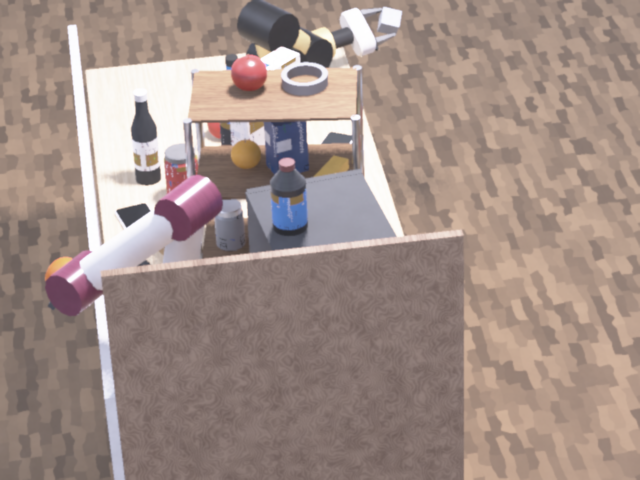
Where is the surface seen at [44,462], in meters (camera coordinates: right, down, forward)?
(-0.653, 0.528, 5.066)

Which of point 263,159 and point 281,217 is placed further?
point 263,159

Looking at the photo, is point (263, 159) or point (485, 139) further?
point (485, 139)

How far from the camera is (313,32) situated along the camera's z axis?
5.229 m

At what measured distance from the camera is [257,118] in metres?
4.388

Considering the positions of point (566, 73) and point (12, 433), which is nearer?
point (12, 433)

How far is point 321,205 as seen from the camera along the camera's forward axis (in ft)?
13.968

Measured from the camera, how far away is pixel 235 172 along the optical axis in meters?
4.574

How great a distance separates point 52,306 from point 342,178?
0.649 m

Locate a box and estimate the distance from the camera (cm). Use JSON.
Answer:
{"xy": [286, 144], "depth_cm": 450.8}

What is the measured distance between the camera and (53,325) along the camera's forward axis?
552.3 centimetres

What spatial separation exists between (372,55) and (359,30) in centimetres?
138.8

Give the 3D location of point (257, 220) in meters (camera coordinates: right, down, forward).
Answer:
(-0.124, -0.039, 4.235)

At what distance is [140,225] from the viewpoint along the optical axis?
4.131m

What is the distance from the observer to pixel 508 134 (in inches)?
244.91

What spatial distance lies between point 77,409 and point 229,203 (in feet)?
2.861

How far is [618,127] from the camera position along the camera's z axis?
6229 mm

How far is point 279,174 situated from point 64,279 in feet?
1.521
